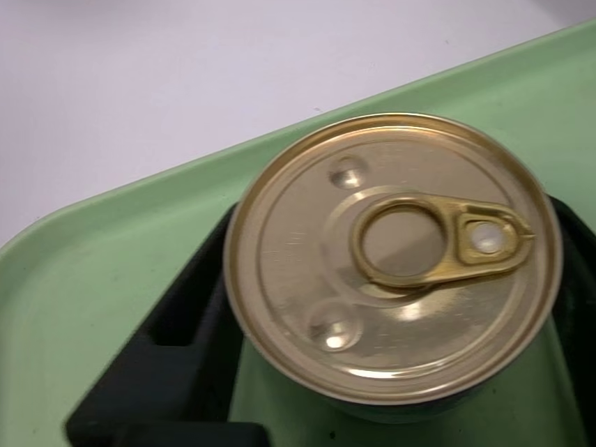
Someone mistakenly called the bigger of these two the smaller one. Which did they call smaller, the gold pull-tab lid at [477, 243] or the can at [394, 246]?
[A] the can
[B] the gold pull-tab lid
A
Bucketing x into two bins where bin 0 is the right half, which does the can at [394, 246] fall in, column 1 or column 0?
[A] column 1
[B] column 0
B
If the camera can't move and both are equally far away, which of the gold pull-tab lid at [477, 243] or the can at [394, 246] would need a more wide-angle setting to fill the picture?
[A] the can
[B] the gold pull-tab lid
A
